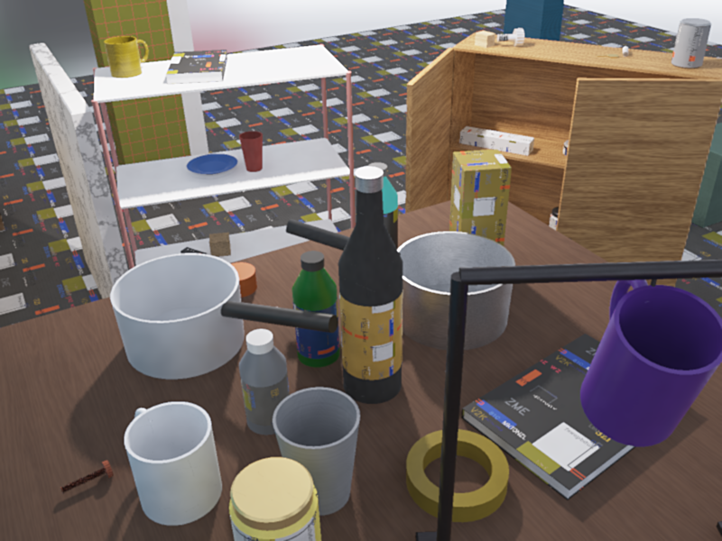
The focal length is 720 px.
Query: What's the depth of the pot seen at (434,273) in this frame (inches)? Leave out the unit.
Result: 43.9
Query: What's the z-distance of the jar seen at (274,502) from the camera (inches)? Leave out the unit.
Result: 24.5
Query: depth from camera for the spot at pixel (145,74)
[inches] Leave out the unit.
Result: 75.7
